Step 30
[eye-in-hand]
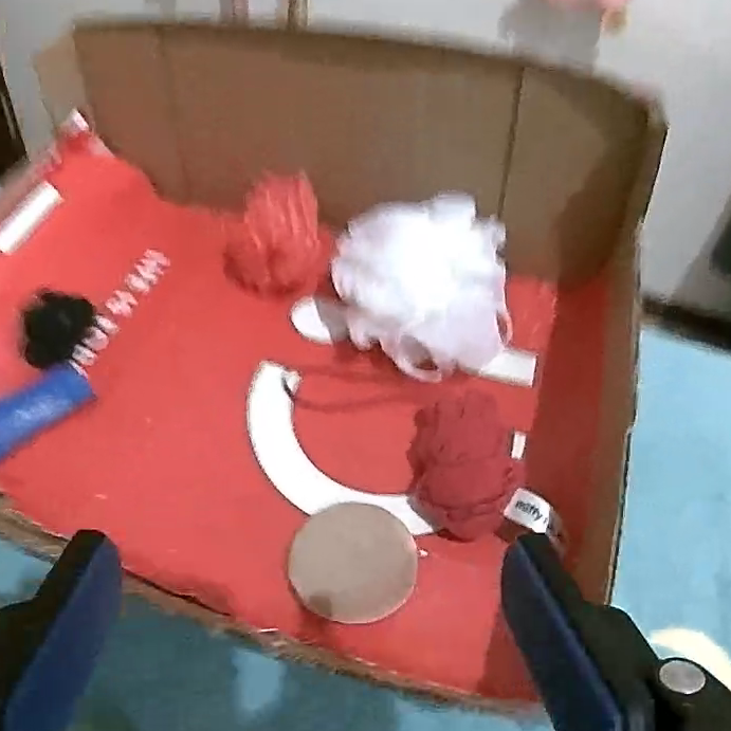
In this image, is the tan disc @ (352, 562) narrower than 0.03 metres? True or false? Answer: False.
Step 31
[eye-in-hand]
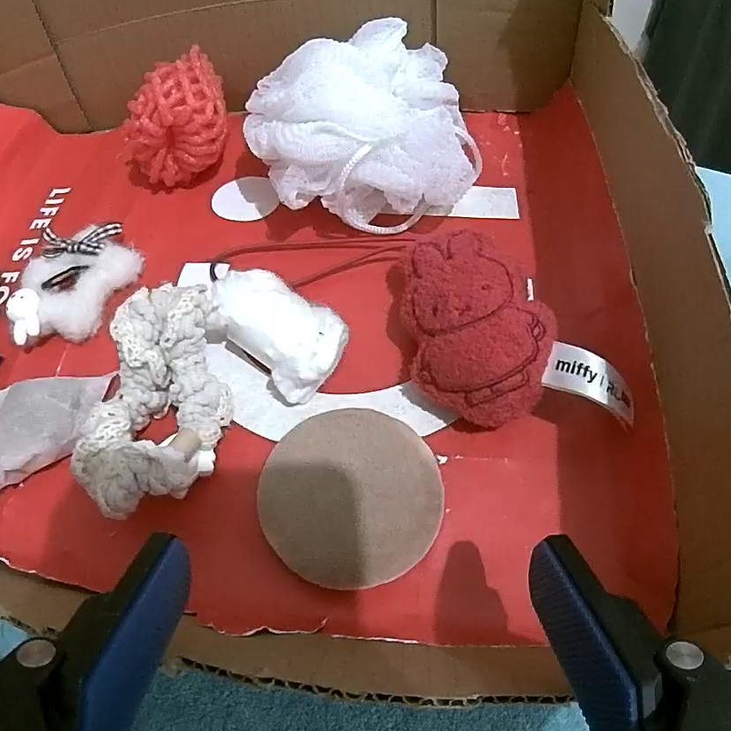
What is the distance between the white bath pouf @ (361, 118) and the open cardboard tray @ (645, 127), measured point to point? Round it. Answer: 0.10 metres.
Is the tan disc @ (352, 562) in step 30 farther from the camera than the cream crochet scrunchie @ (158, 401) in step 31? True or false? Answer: True.
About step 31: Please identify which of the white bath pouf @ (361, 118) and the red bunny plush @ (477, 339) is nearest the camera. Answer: The red bunny plush.
